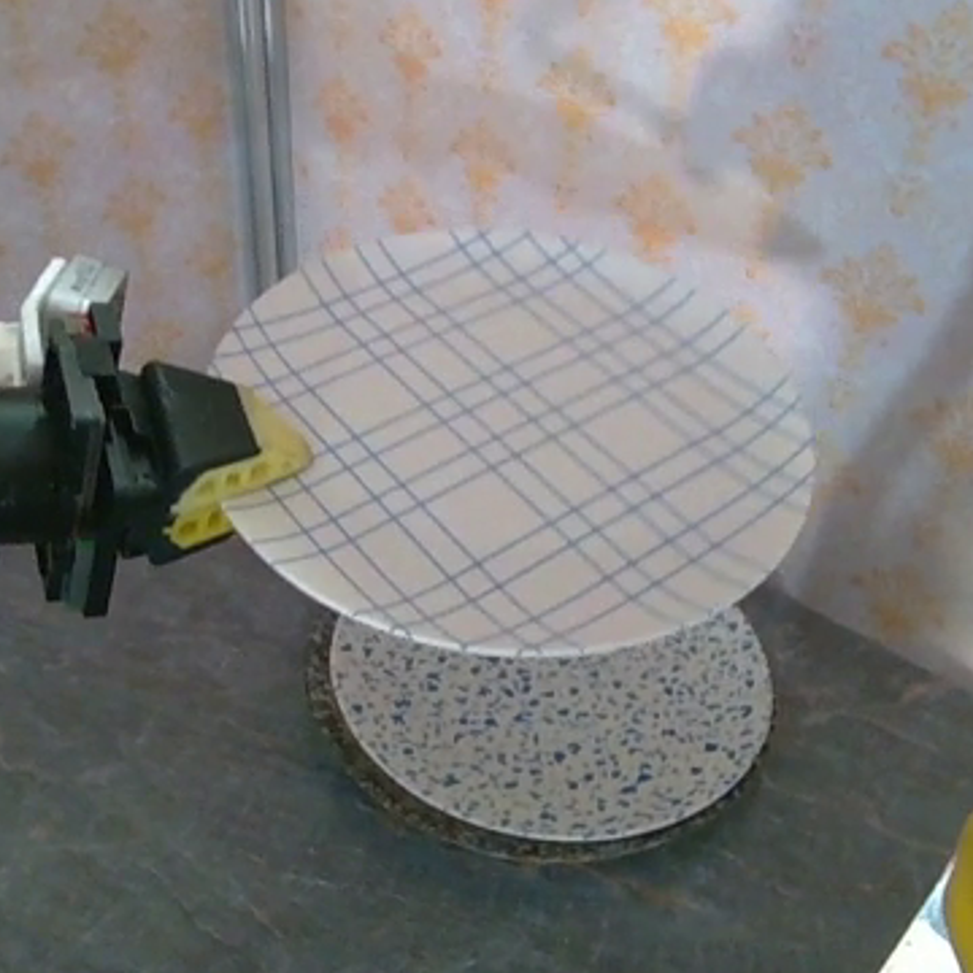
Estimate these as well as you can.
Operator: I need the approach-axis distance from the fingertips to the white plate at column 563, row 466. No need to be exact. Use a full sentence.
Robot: Along where the gripper points, the separation between its tips and the white plate at column 563, row 466 is 12 in.
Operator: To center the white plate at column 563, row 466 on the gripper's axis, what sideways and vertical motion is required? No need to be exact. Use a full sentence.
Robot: The sideways and vertical offset from the gripper's axis to the white plate at column 563, row 466 is 2 in to the right and 4 in down.
